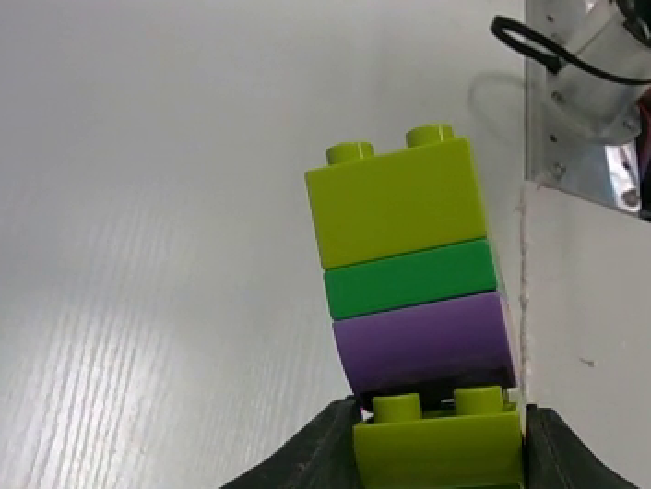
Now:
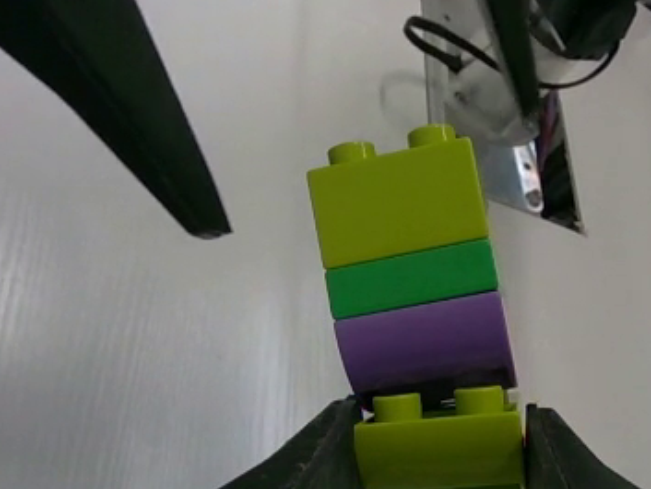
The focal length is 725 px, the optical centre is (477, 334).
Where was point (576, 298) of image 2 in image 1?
out of view
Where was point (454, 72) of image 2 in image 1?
[552, 73]
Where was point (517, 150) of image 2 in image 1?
[614, 149]
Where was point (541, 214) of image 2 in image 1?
[639, 215]
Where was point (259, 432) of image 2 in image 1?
hidden
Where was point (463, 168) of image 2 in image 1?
moved
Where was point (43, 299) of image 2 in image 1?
[147, 289]
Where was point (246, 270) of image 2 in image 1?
hidden
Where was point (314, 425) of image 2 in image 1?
on the gripper
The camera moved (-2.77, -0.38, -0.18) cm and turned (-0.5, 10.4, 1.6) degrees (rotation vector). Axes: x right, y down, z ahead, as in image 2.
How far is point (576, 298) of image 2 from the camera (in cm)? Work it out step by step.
Match in image 1: out of view, so can't triangulate
Estimated depth: about 49.5 cm
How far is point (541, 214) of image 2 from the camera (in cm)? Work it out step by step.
Match in image 1: (639, 215)
Lens distortion: small
Without the rotation = (639, 215) rotated by (0.5, -10.4, -1.6) degrees = (502, 209)
Parallax in x = 502 - 541 = -39 px
Pixels from centre = 502 - 477 = 25 px
Depth = (focal length * move right - pixels from centre * move ahead) / parallax = (725 * (-2.77) - 25 * (-0.18)) / (-39) = (-2008.25 - (-4.5)) / (-39) = -2003.75 / (-39) = 51.4 cm
